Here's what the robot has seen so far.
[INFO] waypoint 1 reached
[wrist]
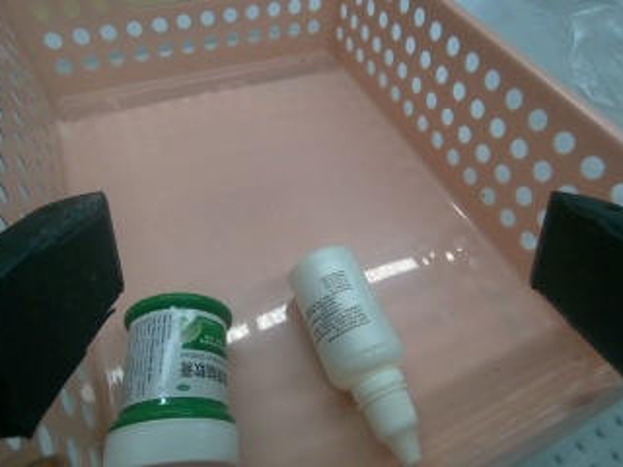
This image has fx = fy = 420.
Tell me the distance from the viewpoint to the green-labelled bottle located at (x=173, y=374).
About 133 mm.

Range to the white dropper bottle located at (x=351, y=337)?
About 156 mm.

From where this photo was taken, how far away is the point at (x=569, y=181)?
About 172 mm.

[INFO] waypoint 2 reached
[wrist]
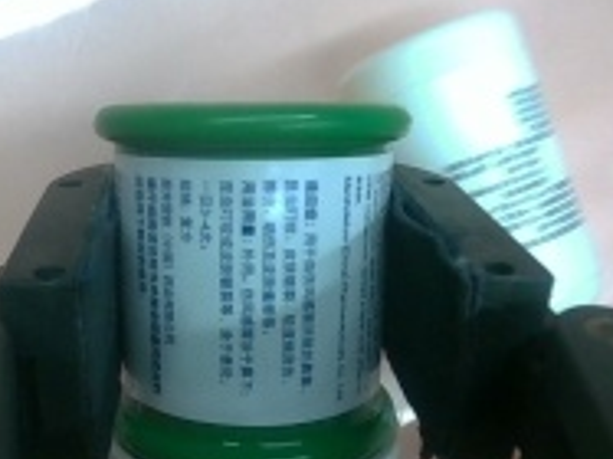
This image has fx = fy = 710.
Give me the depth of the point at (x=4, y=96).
About 129 mm.

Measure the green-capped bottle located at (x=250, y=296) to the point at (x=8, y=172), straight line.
About 68 mm.

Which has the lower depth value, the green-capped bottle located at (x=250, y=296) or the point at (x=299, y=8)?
The green-capped bottle located at (x=250, y=296).

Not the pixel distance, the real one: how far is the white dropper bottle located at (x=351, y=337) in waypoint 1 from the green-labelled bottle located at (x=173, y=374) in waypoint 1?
About 63 mm.

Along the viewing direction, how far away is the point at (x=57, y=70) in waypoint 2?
About 131 mm.

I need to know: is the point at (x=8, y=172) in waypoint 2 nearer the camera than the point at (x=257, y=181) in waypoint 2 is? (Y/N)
N.

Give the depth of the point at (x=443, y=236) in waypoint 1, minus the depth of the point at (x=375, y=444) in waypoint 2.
131 mm.

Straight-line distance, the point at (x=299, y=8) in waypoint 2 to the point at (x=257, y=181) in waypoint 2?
About 70 mm.

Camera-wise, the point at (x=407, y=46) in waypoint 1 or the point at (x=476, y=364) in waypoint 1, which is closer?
The point at (x=476, y=364) in waypoint 1.

